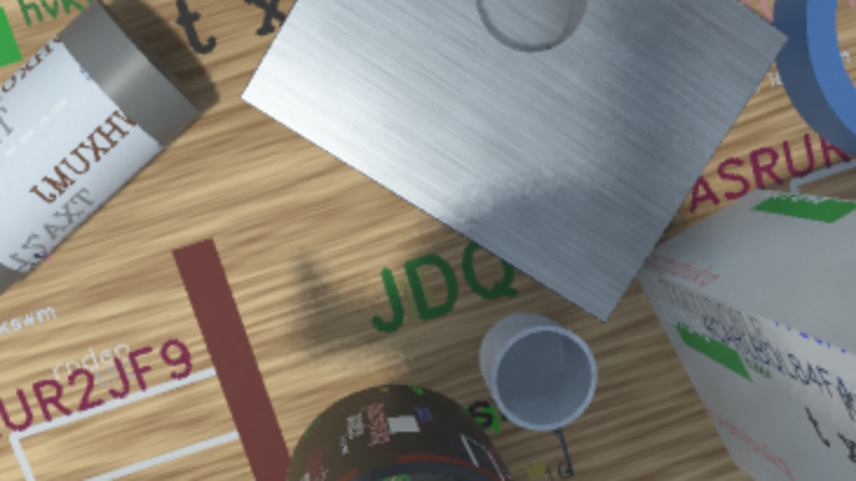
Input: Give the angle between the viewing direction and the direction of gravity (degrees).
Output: 9°
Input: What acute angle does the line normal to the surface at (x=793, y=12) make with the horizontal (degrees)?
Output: 0°
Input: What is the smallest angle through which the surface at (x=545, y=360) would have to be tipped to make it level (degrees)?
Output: 0°
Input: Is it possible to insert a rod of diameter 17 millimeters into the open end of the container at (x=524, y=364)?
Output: Yes
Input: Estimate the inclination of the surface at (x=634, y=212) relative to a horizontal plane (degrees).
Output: 0°
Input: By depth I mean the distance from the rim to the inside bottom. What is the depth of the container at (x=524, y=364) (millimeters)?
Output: 30 millimeters
